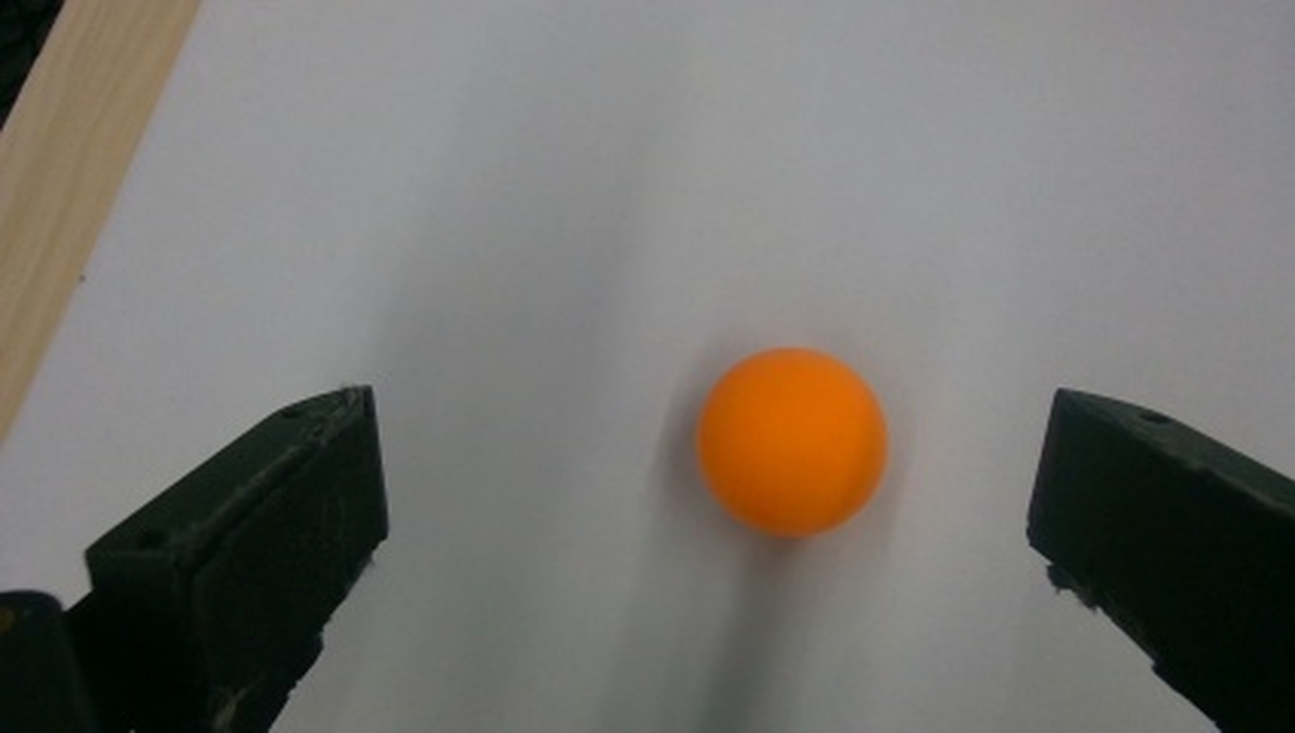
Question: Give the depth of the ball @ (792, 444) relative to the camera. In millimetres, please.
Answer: Looks like 131 mm.

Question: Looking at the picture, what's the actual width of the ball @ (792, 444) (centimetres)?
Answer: Around 3.9 cm across.

